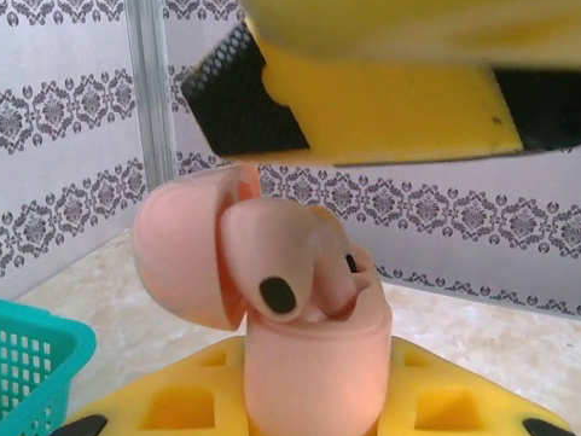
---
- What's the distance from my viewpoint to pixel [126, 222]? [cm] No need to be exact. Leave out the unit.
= 73
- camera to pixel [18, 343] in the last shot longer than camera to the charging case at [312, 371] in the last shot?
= Yep.
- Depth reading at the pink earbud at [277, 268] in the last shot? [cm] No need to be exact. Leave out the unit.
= 7
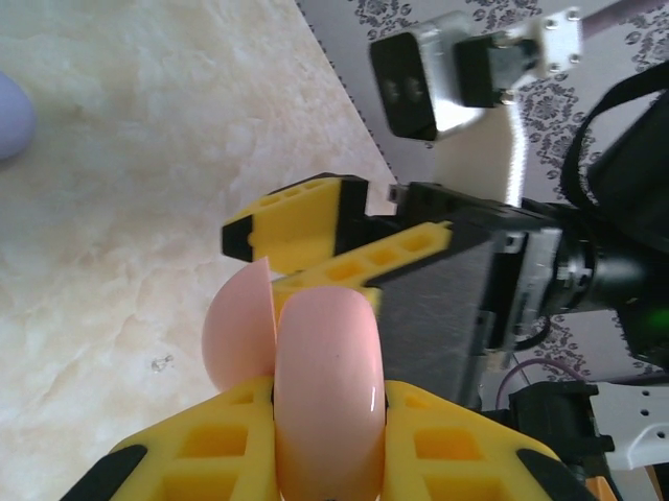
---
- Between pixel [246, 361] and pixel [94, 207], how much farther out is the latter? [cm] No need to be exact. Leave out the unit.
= 14
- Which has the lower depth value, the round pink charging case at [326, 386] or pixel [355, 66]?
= round pink charging case at [326, 386]
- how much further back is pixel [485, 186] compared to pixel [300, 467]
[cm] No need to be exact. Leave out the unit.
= 10
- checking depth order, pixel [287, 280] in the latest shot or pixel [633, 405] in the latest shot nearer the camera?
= pixel [287, 280] in the latest shot
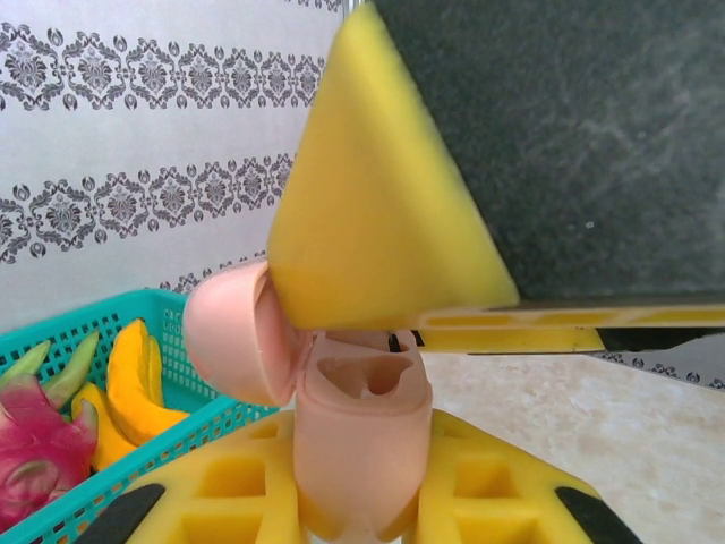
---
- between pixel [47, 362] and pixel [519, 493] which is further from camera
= pixel [47, 362]
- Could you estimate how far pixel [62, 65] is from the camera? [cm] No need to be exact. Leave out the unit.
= 42
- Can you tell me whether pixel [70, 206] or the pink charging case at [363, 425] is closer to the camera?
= pink charging case at [363, 425]
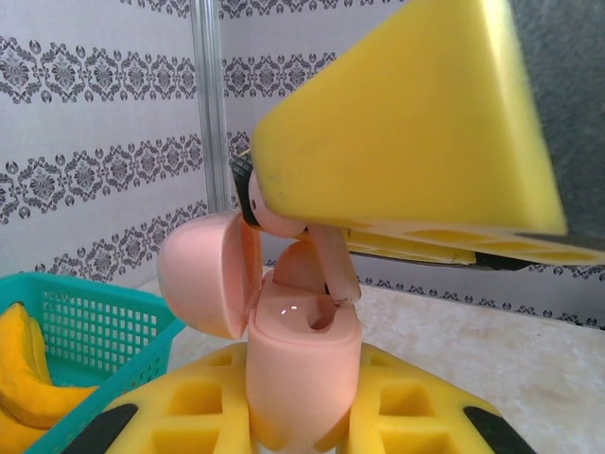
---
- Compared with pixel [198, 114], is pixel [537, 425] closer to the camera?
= Yep.
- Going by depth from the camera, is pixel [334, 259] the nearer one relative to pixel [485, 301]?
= Yep.
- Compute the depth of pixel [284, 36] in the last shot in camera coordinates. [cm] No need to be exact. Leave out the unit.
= 64
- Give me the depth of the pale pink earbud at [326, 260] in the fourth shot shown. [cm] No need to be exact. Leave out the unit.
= 7
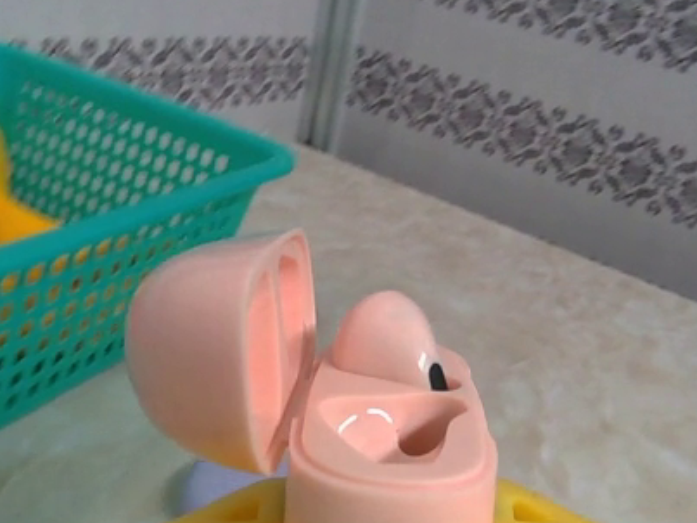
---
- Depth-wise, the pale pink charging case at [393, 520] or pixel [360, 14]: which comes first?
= pale pink charging case at [393, 520]
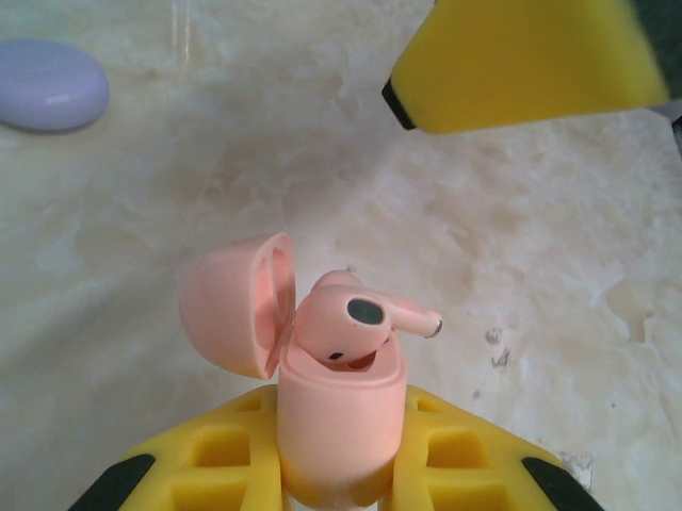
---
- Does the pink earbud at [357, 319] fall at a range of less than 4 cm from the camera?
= Nope.
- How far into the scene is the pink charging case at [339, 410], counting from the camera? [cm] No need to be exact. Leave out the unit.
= 6
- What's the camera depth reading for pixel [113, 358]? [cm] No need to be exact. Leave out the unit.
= 13
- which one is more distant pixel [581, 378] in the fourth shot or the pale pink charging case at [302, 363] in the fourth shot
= pixel [581, 378] in the fourth shot
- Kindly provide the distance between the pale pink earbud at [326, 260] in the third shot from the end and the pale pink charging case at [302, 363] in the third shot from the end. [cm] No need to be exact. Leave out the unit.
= 2
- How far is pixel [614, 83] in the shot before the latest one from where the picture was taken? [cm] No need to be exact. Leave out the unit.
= 64
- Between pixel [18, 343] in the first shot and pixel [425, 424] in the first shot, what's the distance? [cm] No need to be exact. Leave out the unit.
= 38
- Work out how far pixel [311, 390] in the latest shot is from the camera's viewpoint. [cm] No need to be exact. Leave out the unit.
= 6
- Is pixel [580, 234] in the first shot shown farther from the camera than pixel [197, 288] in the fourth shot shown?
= Yep.
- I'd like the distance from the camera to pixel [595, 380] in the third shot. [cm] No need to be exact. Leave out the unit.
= 49
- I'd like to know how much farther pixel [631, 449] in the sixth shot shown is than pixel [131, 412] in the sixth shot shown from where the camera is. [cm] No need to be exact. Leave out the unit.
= 4
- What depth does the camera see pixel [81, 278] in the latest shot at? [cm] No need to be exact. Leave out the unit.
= 14
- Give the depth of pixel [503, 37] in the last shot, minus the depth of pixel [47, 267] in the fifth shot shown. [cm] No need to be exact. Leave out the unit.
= -19
